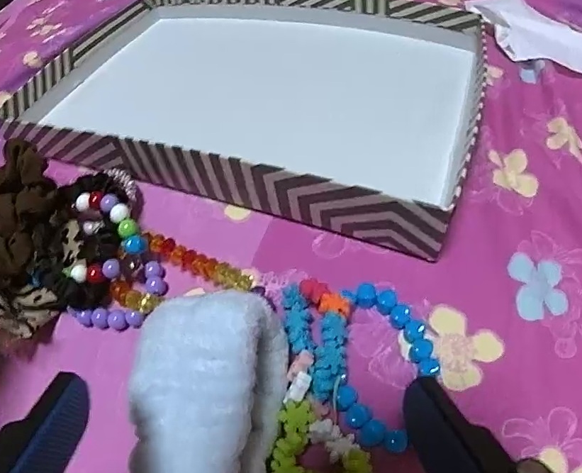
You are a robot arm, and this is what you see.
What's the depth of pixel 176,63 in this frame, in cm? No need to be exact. It's 34 centimeters away.
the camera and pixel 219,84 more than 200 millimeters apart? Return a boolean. true
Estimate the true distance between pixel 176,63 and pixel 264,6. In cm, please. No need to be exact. roughly 10 centimeters
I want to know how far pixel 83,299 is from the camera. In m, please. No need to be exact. 0.19 meters, roughly.
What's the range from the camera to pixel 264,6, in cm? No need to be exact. That's 36 centimeters.
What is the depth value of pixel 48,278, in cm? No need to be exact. Pixel 48,278 sits about 18 centimeters away.
